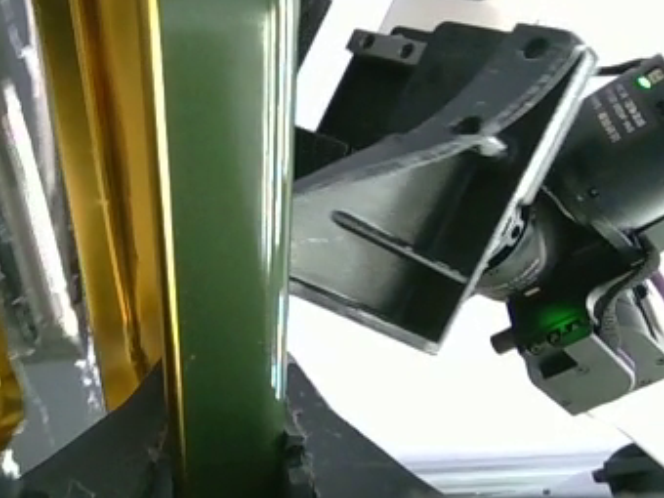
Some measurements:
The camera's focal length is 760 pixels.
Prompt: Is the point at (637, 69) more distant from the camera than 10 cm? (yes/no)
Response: Yes.

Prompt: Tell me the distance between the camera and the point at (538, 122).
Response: 22.8 cm.

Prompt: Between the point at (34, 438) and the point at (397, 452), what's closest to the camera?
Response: The point at (34, 438).

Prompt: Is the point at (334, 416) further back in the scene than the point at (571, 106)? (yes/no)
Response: No.

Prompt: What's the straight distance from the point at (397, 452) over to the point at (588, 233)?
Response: 62.9 cm.

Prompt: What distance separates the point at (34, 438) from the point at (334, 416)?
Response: 32.7 cm.

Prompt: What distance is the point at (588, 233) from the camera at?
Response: 34.3 cm.

